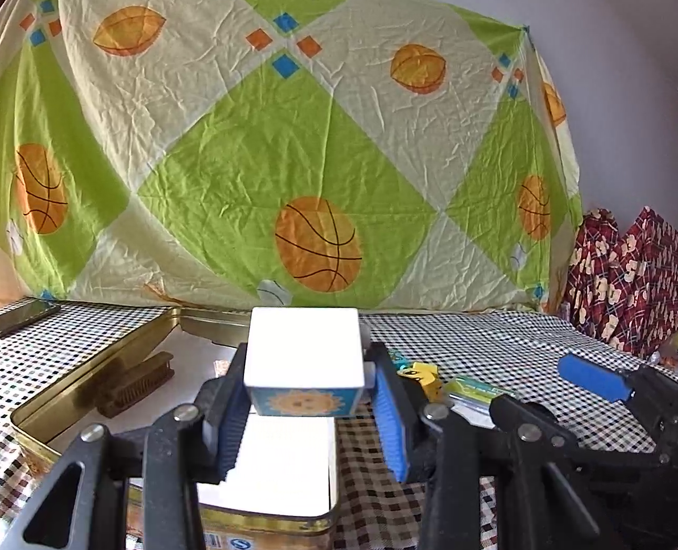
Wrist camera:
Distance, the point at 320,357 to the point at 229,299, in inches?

18.6 inches

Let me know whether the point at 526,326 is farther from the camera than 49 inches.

Nope

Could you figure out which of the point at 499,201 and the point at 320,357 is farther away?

The point at 499,201

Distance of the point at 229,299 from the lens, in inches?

21.2 inches

